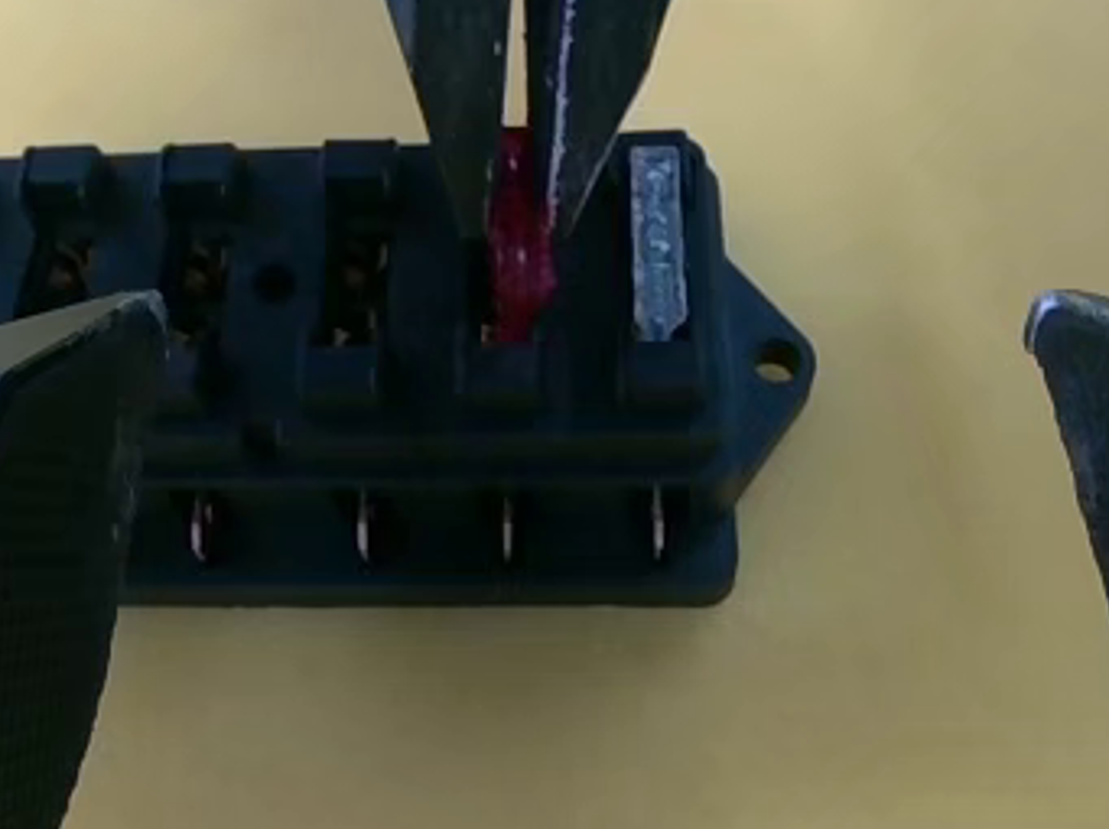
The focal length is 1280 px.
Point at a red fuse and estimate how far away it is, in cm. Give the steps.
Location: (521, 235)
Endpoints: (511, 128), (527, 338)
Size in the image = √((527 - 511)² + (338 - 128)²) = 211 px
Actual size ≈ 2.0 cm
Depth = focal length × actual size / size in the image = 1280 × 2.0 / 211 = 12.1 cm
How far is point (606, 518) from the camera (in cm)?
13.1
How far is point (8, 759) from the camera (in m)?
0.070
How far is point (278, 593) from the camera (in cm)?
13.2
